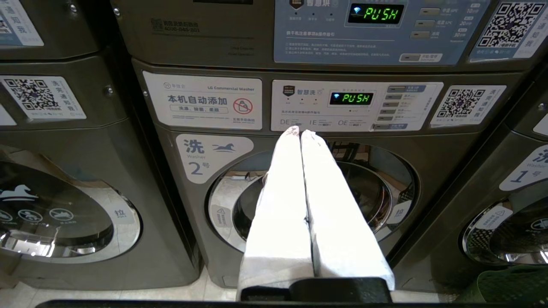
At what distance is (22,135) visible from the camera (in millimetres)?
516

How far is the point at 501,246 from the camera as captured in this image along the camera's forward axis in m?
0.835

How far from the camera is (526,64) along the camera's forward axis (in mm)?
441

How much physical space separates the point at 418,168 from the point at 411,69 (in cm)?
27.0

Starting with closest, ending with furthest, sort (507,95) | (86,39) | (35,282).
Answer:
(86,39) → (507,95) → (35,282)

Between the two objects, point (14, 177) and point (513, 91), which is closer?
point (513, 91)

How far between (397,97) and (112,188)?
0.636 metres

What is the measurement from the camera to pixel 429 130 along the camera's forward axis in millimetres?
536

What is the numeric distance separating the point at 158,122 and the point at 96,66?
5.02 inches

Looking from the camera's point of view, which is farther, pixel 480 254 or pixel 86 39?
pixel 480 254

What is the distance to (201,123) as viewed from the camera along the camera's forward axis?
19.75 inches

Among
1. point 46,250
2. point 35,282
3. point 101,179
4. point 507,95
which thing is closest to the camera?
point 507,95

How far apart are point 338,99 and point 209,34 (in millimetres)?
222

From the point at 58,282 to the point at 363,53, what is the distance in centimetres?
128.7

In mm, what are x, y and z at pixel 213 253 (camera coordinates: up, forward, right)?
(-311, 903, -199)

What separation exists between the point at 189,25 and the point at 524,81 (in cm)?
59.5

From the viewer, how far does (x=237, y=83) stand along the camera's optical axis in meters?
0.439

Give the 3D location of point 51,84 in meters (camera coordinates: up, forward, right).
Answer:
(0.115, 0.447, -0.359)

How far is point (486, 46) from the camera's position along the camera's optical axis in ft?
1.357

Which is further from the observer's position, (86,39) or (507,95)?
(507,95)

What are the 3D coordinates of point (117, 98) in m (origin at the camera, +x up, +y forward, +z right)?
(0.105, 0.504, -0.284)

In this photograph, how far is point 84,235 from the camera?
79.5 centimetres

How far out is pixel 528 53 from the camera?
1.400 feet
